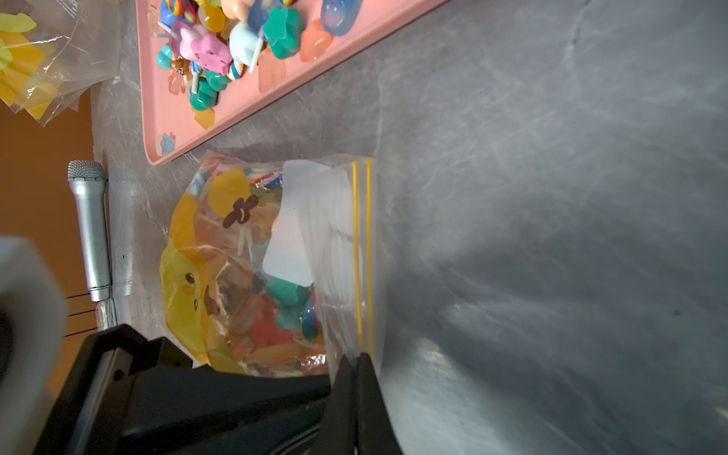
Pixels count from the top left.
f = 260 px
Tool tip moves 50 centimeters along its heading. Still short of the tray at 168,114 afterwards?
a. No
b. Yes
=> a
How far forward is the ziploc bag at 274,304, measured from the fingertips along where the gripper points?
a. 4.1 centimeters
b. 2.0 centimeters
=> a
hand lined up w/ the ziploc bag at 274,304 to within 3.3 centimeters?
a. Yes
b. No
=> b
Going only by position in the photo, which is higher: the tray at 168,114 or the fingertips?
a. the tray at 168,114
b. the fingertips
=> a
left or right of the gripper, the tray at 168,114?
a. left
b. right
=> a
